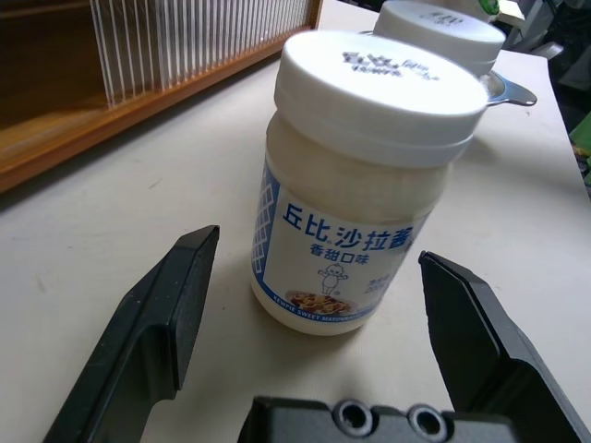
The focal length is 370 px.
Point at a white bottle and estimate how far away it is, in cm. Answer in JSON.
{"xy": [372, 122], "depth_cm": 8.5}
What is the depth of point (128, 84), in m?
0.222
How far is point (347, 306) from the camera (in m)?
0.132
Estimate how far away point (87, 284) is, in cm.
14.9
